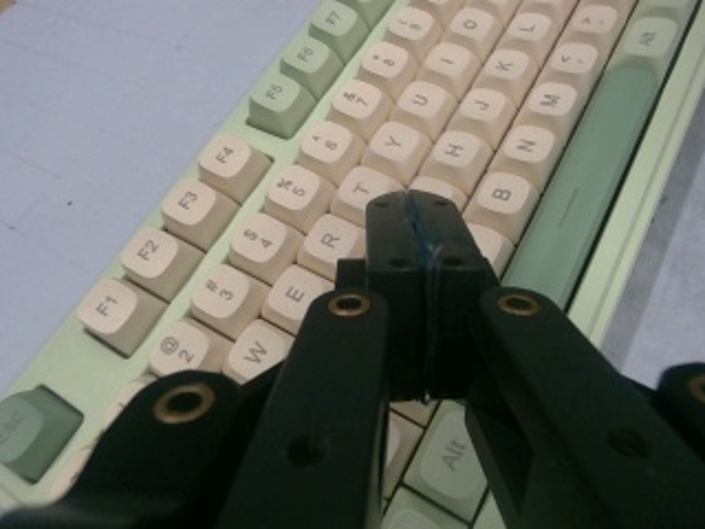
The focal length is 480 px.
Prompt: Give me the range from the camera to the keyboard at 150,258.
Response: 14.3 centimeters

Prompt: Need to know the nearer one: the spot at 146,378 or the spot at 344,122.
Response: the spot at 146,378

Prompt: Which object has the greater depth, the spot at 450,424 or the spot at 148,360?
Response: the spot at 148,360

